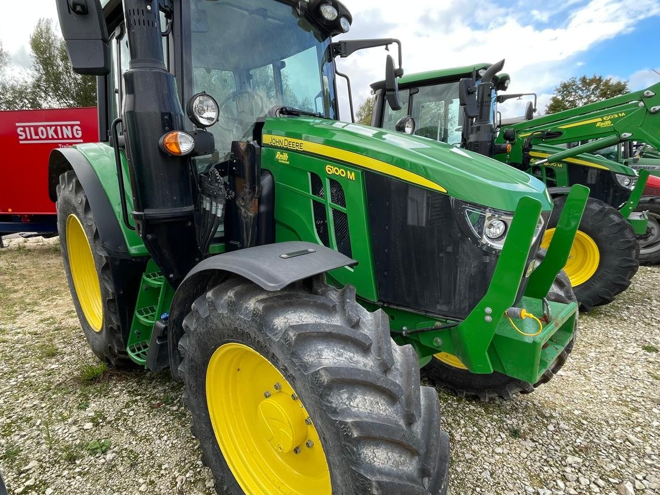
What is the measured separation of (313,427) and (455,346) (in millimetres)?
736

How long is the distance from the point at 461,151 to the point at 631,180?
493 centimetres

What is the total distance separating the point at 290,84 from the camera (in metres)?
2.49

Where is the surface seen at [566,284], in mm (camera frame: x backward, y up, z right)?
(-2614, -231, 1422)

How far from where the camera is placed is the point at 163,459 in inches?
83.2

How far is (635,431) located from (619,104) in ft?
14.4

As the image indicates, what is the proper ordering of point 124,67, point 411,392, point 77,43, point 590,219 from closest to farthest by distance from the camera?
point 411,392, point 77,43, point 124,67, point 590,219

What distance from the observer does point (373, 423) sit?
1232 mm

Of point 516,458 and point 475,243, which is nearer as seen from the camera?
point 475,243

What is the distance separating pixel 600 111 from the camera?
5.55 metres

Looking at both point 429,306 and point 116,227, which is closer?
point 429,306

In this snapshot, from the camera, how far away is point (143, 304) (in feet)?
8.15

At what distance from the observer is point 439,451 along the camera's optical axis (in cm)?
141

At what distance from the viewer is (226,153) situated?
225cm

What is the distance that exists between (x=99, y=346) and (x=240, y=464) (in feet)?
5.57

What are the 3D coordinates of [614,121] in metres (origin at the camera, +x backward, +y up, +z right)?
(-5.40, 1.52, 3.44)

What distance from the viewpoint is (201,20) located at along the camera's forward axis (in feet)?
6.99

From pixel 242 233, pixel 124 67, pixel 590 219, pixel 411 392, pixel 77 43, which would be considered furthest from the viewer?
pixel 590 219

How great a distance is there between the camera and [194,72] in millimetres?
2119

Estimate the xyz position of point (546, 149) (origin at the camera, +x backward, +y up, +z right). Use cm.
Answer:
(-620, 138, 306)

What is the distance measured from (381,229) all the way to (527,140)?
5.14 meters

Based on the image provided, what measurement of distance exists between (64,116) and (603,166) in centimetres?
777

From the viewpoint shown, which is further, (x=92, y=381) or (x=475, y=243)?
(x=92, y=381)
